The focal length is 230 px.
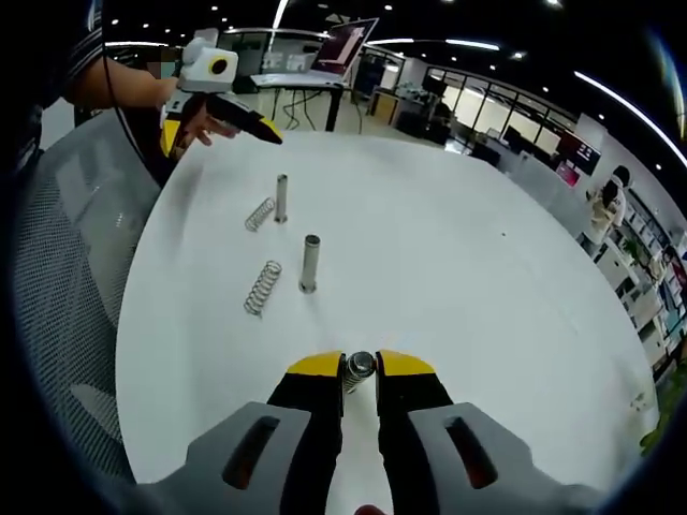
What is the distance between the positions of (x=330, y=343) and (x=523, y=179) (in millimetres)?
1202

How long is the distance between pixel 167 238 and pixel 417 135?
205.05 inches

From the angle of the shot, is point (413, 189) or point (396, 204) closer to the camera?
point (396, 204)

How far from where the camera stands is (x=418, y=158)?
23.57 inches

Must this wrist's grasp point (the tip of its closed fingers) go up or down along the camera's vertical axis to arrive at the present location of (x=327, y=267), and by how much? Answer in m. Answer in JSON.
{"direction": "up", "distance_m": 0.049}

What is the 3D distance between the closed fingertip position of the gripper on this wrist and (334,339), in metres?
0.049

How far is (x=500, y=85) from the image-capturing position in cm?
341.2

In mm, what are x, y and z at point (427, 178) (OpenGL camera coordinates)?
(173, 175, -486)

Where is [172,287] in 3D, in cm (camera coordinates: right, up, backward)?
(-16.9, -3.1, -16.3)

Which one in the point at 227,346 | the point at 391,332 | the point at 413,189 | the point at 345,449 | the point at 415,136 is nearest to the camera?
the point at 345,449

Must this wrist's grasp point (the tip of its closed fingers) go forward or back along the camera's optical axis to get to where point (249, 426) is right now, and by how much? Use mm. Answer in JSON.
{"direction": "back", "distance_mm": 81}

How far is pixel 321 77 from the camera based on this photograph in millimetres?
588

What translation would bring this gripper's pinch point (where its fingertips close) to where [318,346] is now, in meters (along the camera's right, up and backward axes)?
(-0.030, -0.009, -0.038)

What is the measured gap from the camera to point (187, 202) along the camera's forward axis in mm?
254

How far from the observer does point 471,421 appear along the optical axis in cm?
4.5

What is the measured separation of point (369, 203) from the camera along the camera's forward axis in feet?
1.104

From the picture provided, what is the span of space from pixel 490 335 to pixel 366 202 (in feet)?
0.814

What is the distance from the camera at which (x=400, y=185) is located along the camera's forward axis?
0.419m

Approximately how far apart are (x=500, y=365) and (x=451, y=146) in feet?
17.401

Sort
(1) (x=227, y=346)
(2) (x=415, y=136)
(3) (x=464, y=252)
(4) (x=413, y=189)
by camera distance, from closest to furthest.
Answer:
(1) (x=227, y=346)
(3) (x=464, y=252)
(4) (x=413, y=189)
(2) (x=415, y=136)

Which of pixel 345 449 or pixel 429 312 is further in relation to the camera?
pixel 429 312

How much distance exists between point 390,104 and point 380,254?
511.3 cm

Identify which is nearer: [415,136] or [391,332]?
[391,332]

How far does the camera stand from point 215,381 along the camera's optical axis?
12.1cm

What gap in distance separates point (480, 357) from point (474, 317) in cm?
5.0

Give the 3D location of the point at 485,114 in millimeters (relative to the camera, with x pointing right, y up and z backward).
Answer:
(3206, 3384, -4033)

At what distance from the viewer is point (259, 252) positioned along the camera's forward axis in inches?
8.63
